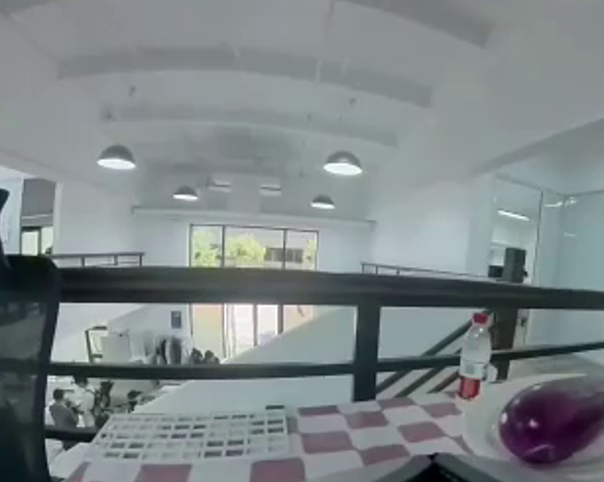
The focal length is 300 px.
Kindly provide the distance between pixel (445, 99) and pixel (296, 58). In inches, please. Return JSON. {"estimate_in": 84.1}
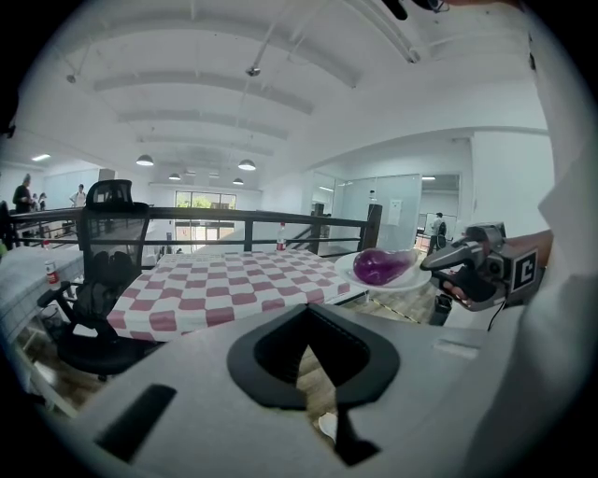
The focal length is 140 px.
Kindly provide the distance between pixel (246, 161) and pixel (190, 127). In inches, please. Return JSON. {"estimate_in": 90.7}
